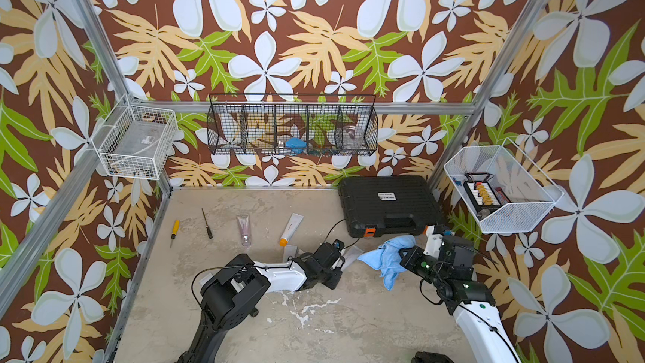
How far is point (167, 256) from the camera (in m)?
1.029
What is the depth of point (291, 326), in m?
0.863
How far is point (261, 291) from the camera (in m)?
0.519
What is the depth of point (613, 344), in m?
0.551
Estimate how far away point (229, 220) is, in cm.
112.0
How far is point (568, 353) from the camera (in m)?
0.639
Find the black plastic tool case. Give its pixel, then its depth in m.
(377, 205), 1.102 m
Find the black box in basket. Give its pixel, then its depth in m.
(480, 192), 0.847 m
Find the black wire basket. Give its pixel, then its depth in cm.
(252, 124), 100.5 cm
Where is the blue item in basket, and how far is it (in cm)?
(296, 144), 96.3 cm
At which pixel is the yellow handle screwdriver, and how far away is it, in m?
(176, 224), 1.093 m
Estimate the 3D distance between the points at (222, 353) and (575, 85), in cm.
112.1
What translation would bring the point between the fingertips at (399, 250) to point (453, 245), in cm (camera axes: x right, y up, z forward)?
2.9, 3.6, -21.2
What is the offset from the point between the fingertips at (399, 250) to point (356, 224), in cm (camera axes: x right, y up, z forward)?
-7.5, 7.1, 19.6
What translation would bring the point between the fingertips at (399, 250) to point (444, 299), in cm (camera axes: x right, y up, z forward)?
-0.9, -7.2, -24.4
